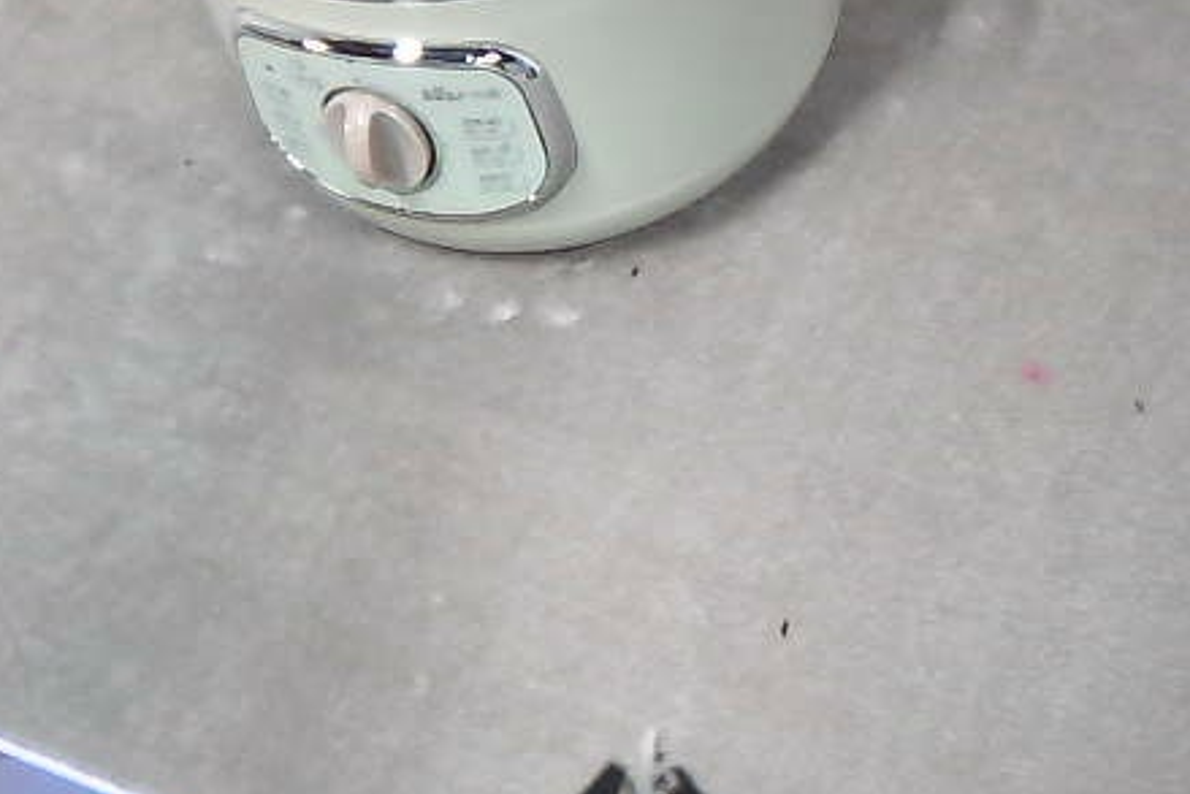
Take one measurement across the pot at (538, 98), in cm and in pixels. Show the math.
Real span ≈ 20.7 cm
Edges: (245, 79), (811, 79)
Apparent span = 811 - 245 = 566 px
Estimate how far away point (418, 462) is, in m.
0.459
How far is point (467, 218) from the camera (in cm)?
44.3
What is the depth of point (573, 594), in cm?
42.6
